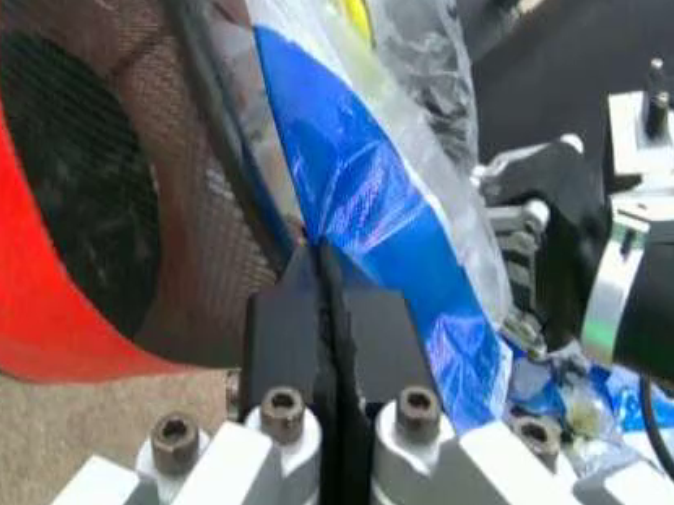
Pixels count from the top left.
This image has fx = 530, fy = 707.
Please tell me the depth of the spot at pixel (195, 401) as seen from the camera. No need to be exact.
550 mm
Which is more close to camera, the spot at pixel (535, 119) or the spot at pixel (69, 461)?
The spot at pixel (69, 461)
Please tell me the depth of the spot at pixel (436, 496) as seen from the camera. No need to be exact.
83 mm
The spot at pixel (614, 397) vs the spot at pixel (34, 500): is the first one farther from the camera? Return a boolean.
True
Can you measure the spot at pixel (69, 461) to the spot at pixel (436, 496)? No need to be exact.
451 mm
